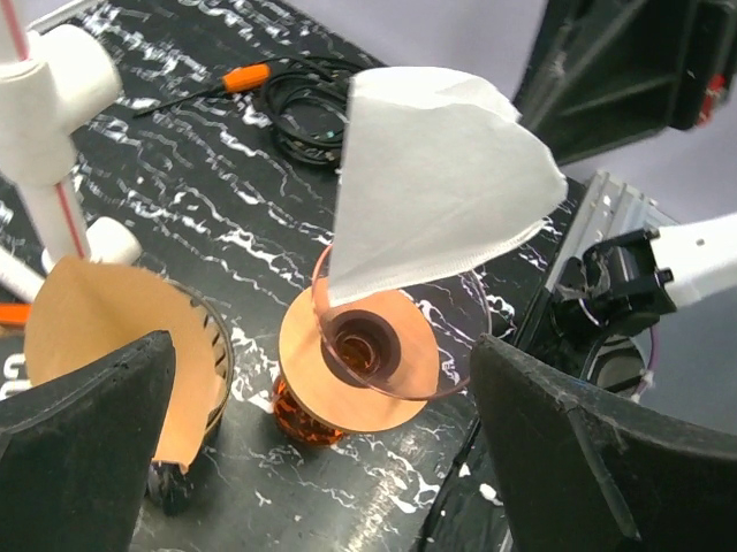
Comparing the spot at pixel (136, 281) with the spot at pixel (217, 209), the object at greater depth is the spot at pixel (217, 209).
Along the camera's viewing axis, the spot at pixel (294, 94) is 665 mm out.
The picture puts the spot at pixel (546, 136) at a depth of 206 mm.
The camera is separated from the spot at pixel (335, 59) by 722 mm.
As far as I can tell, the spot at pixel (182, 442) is 254 mm from the camera.
